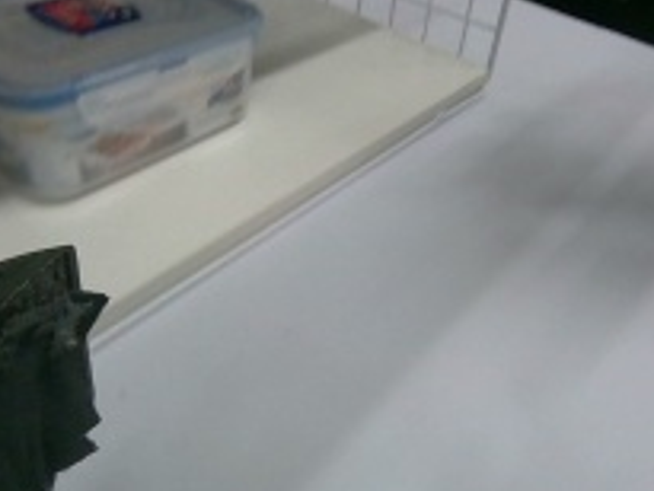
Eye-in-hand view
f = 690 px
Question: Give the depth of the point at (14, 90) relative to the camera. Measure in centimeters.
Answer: 23.5 centimeters.

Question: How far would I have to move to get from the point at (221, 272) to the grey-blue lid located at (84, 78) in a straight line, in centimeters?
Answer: 8.5 centimeters.

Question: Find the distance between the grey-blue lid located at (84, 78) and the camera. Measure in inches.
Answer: 9.6 inches.

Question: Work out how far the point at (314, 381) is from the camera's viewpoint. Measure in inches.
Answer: 9.2 inches.

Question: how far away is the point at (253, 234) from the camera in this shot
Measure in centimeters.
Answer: 28.4 centimeters.

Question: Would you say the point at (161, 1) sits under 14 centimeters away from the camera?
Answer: Nope.

